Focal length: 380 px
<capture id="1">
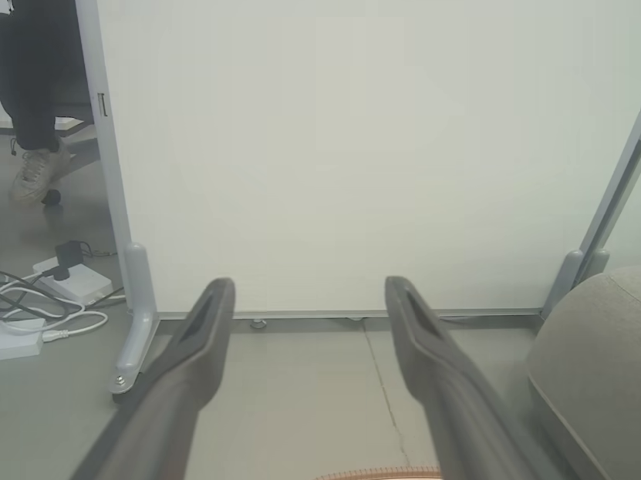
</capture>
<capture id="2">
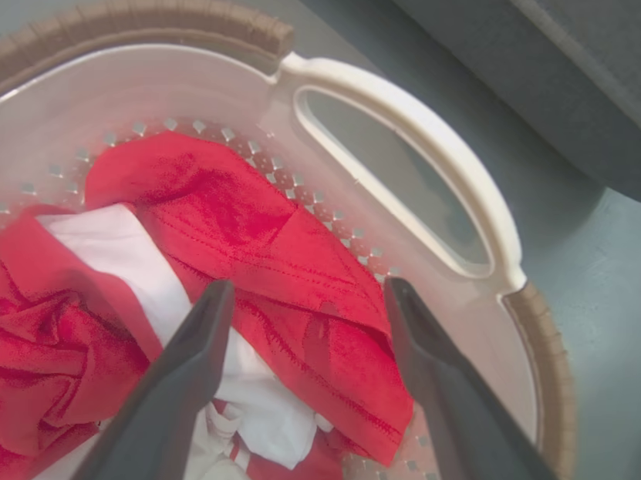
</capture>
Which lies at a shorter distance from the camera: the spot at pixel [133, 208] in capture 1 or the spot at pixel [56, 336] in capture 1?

In the comparison between the spot at pixel [133, 208] in capture 1 and the spot at pixel [56, 336] in capture 1, the closer to the camera is the spot at pixel [133, 208] in capture 1.

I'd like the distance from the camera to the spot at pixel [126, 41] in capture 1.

Looking through the camera, the spot at pixel [126, 41] in capture 1 is about 55.9 cm away.

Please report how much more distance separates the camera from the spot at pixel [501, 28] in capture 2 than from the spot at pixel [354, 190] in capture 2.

The range offset of the spot at pixel [501, 28] in capture 2 beyond the spot at pixel [354, 190] in capture 2 is 8.1 cm.

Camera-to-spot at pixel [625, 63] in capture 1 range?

The camera depth at the spot at pixel [625, 63] in capture 1 is 67.6 cm.

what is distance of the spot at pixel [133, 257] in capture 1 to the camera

Relative to the camera, the spot at pixel [133, 257] in capture 1 sits at a depth of 71.1 cm.

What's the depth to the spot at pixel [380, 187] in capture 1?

The estimated depth of the spot at pixel [380, 187] in capture 1 from the camera is 72.3 cm.

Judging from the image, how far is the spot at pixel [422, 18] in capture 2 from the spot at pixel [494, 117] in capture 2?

The actual distance between the spot at pixel [422, 18] in capture 2 and the spot at pixel [494, 117] in capture 2 is close to 11.6 cm.

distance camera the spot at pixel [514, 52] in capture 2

The camera is separated from the spot at pixel [514, 52] in capture 2 by 22.6 cm.

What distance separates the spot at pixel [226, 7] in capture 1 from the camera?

The camera sees the spot at pixel [226, 7] in capture 1 at a depth of 55.6 cm.

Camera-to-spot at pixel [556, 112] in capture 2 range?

From the look of it, the spot at pixel [556, 112] in capture 2 is 23.7 cm from the camera.

